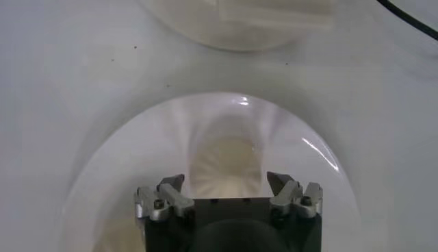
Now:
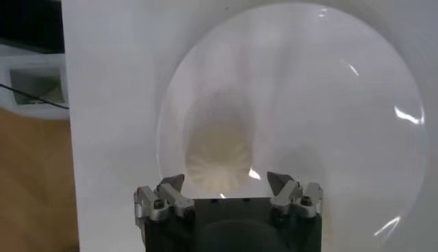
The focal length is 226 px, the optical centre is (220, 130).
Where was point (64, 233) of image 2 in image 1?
out of view
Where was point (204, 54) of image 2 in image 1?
[136, 132]
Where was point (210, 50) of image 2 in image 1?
[143, 129]
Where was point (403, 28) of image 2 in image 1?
[340, 123]
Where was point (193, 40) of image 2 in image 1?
[129, 113]
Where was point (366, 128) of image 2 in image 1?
hidden
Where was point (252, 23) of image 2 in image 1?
[191, 106]
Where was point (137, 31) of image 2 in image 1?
[67, 96]
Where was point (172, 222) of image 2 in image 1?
on the gripper
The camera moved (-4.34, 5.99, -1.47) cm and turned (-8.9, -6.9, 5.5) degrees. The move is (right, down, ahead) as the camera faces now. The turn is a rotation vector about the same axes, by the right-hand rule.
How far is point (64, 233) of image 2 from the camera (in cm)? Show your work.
Match in image 1: out of view, so can't triangulate
Estimated depth ≈ 103.9 cm
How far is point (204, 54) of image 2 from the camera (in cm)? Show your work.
Match in image 1: (136, 132)
Lens distortion: small
Corrected for the turn = (136, 132) rotated by (8.9, 6.9, -5.5) degrees = (164, 104)
Parallax in y = 104 − 54 = 50 px
Pixels from centre = 104 − 130 = -26 px
Depth = (focal length × move down − pixels from centre × move ahead) / parallax = (226 × 5.99 − (-26) × (-1.47)) / 50 = (1353.74 − 38.22) / 50 = 1315.52 / 50 = 26.3 cm
